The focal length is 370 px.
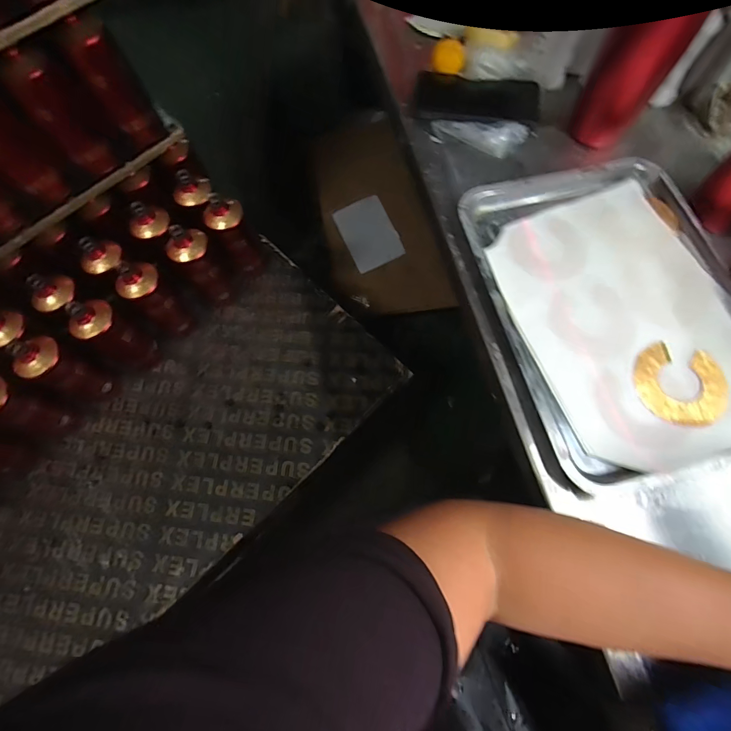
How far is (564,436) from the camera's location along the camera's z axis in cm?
34.2

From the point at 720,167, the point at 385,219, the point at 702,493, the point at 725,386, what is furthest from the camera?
the point at 385,219

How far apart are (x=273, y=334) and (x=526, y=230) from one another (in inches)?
21.16

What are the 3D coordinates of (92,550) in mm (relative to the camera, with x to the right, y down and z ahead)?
(-506, 342, 690)

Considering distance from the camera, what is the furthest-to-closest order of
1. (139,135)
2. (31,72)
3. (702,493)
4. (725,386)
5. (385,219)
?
1. (385,219)
2. (139,135)
3. (31,72)
4. (725,386)
5. (702,493)

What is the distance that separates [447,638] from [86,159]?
87.7 centimetres

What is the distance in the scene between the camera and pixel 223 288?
2.661 feet

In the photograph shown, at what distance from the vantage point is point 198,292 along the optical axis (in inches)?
31.19

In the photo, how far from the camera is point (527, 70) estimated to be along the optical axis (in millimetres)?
509

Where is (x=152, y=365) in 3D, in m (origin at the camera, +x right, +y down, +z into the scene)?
(-0.444, -0.001, 0.778)

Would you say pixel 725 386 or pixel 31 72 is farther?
pixel 31 72

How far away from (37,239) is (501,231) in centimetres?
82.6

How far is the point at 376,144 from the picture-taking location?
1.061 meters

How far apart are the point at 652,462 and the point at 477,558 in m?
0.219

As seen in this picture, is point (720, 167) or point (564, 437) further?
point (720, 167)

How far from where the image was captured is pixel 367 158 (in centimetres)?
107.8

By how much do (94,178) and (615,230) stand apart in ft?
2.790

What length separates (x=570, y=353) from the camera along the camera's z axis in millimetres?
381

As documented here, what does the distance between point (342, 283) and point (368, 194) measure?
0.909 feet

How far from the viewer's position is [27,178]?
633 mm

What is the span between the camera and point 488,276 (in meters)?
0.393

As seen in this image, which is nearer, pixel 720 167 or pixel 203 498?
pixel 720 167

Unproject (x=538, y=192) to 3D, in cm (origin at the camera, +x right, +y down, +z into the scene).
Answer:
(20.3, -20.4, 44.0)
